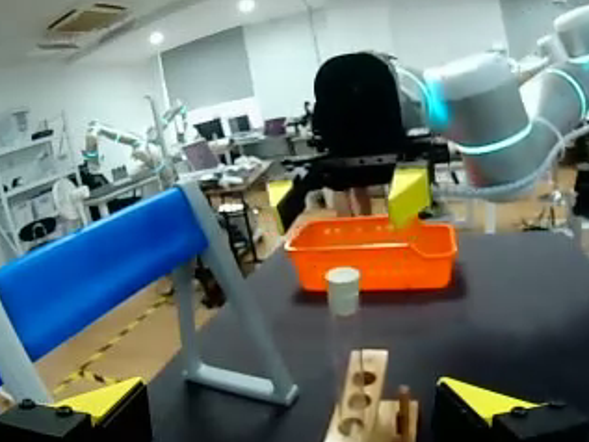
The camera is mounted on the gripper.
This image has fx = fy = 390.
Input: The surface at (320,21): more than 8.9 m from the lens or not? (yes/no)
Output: no
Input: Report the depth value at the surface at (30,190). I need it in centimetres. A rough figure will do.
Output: 392 cm
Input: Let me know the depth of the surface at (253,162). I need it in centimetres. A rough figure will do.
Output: 257 cm
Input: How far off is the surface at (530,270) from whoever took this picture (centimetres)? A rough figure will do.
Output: 62 cm
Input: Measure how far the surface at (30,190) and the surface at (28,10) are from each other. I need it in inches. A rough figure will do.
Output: 86 in
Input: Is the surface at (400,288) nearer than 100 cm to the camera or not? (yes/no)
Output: yes
